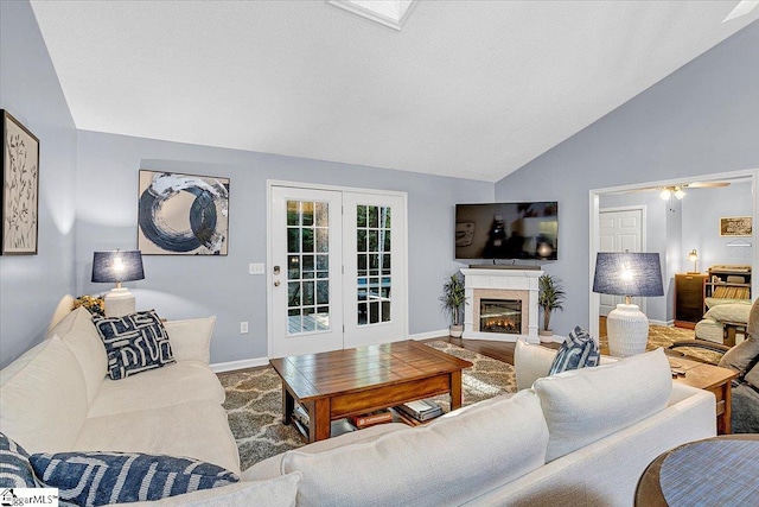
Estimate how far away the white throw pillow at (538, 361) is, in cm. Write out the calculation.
Opposite edges: (520, 338), (520, 390)
Real size ≈ 28.0 cm
Size in the image = 390 - 338 = 52 px
Focal length ≈ 370 px
Depth = focal length · real size / size in the image = 370 · 28.0 / 52 = 199.2 cm
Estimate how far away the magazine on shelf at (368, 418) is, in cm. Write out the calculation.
Opposite edges: (350, 423), (393, 414)
Real size ≈ 26.1 cm
Size in the image = √((393 - 350)² + (423 - 414)²) = 44 px
Depth = focal length · real size / size in the image = 370 · 26.1 / 44 = 219.5 cm
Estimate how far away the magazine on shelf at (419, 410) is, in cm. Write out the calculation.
Opposite edges: (398, 412), (441, 406)
Real size ≈ 26.7 cm
Size in the image = √((441 - 398)² + (412 - 406)²) = 43 px
Depth = focal length · real size / size in the image = 370 · 26.7 / 43 = 229.7 cm
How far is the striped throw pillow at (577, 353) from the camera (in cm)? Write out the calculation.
Opposite edges: (552, 361), (600, 360)
Real size ≈ 20.2 cm
Size in the image = √((600 - 552)² + (361 - 360)²) = 48 px
Depth = focal length · real size / size in the image = 370 · 20.2 / 48 = 155.7 cm
